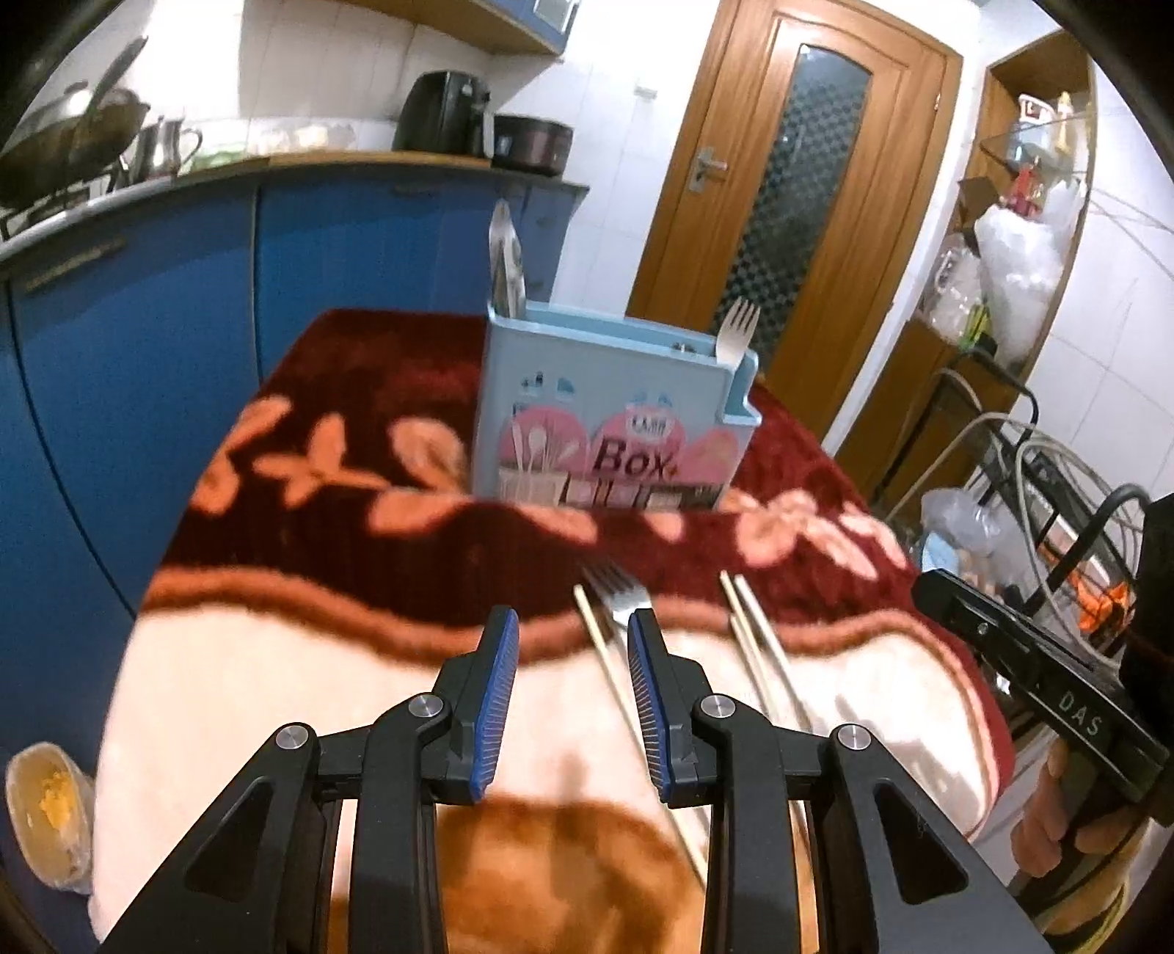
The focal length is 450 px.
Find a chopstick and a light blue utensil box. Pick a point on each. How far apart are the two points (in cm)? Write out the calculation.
Chopstick: at (580, 594), depth ≈ 23.0 cm
Light blue utensil box: at (593, 409), depth ≈ 25.4 cm
Gap across the image ≈ 10.1 cm
Depth gap = 25.4 - 23.0 = 2.4 cm
Straight-line distance = sqrt(gap across the image^2 + depth gap^2) = sqrt(10.1^2 + 2.4^2) = 10.4 cm
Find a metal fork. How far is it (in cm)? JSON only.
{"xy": [621, 594], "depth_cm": 22.8}
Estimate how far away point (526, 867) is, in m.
0.129
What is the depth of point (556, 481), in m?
0.281
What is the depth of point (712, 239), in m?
1.298
